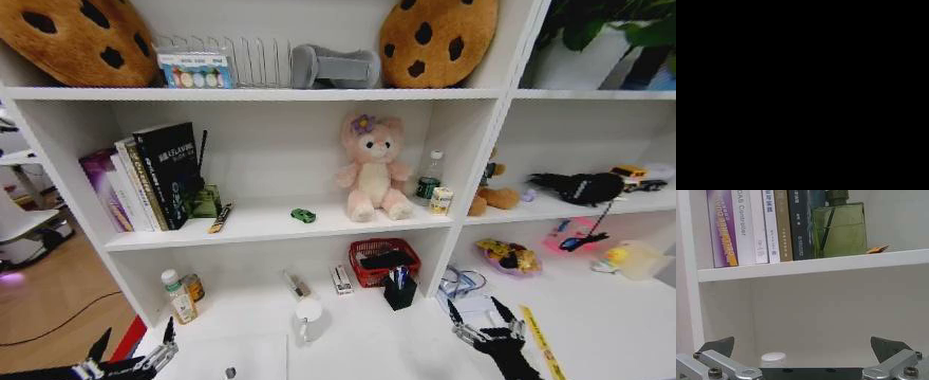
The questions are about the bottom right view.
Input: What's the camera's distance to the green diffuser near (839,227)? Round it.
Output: 0.50 meters
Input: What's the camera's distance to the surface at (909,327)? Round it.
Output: 0.62 meters
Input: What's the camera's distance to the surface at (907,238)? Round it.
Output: 0.61 meters
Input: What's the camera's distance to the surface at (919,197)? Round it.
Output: 0.60 meters
